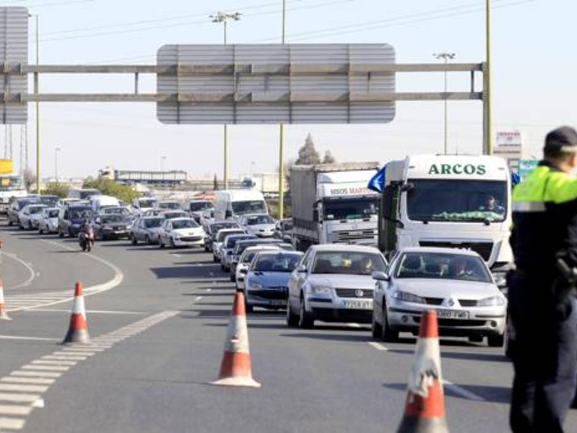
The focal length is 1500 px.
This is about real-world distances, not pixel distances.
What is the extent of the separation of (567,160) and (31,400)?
18.4 feet

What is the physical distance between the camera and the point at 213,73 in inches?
1634

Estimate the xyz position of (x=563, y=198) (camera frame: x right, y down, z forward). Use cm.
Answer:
(147, -9, 804)

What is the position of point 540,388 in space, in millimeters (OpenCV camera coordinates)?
(1360, 929, 8132)

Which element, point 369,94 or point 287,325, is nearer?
point 287,325

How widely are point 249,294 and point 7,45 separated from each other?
11549 mm

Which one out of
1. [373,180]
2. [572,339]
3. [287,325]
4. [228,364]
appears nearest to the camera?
[572,339]

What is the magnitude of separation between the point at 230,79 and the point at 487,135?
737cm

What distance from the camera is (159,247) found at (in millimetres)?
75503

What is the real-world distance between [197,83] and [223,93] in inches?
30.8

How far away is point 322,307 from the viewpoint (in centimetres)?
2580

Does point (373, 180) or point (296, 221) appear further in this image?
point (296, 221)

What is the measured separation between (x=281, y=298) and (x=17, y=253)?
40.0 meters

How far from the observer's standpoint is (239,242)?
5259 cm

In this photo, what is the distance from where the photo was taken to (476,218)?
30.4m

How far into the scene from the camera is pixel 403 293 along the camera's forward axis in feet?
70.9

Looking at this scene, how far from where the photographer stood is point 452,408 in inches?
511

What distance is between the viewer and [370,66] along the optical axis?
40874 mm

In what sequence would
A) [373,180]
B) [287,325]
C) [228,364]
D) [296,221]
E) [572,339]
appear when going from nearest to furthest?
[572,339]
[228,364]
[287,325]
[373,180]
[296,221]

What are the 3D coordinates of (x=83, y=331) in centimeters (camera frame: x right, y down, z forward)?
(-264, 148, 1936)

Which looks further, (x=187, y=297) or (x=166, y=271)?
(x=166, y=271)

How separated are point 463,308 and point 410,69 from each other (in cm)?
1944

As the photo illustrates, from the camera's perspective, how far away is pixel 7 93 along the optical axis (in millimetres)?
40847
